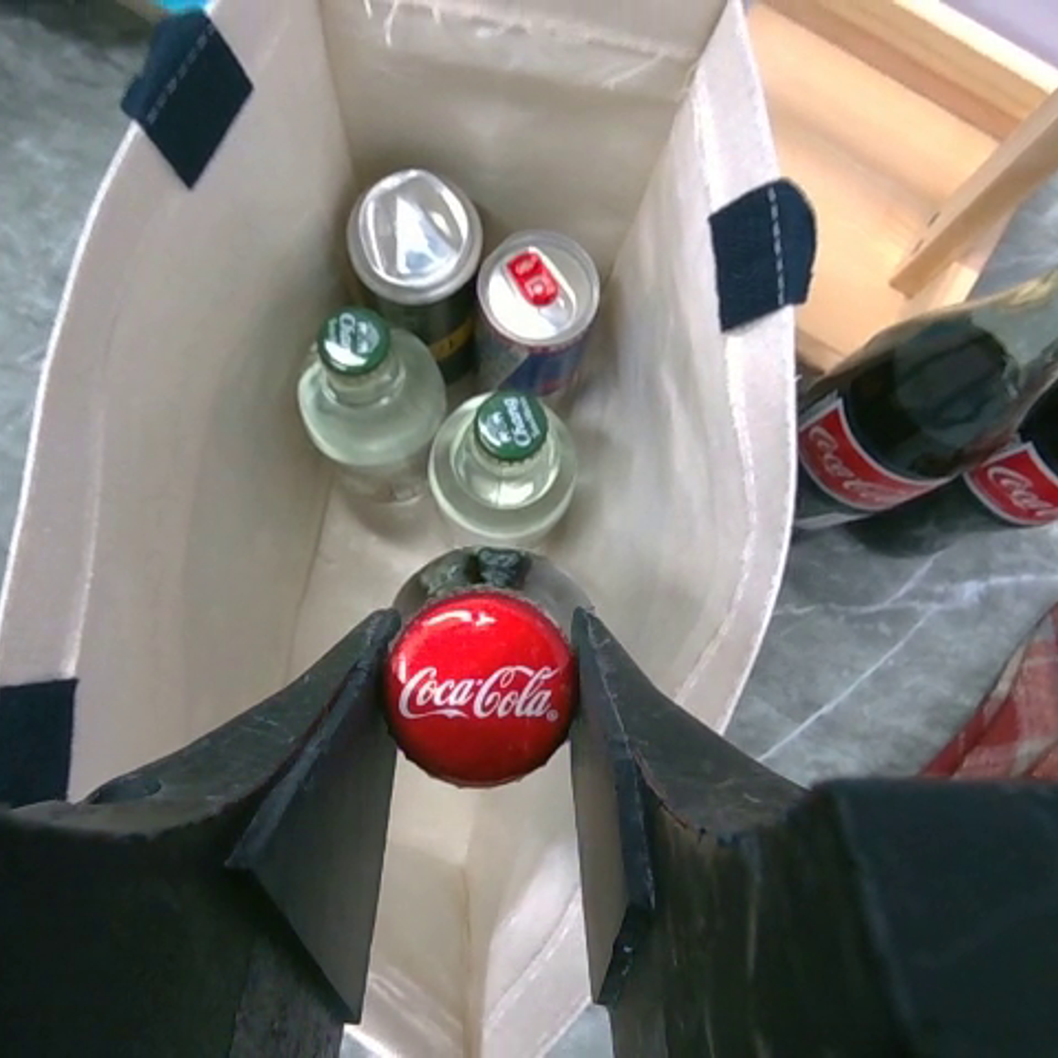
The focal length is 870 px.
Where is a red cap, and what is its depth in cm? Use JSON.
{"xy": [481, 677], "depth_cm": 11.3}
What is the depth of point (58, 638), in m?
0.225
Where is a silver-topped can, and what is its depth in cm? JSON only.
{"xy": [417, 230], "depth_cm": 34.9}
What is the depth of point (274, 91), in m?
0.278
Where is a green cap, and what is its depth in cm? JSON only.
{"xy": [510, 424], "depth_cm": 31.7}
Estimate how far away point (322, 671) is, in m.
0.113
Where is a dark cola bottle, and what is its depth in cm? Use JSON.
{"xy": [942, 386], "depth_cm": 28.6}
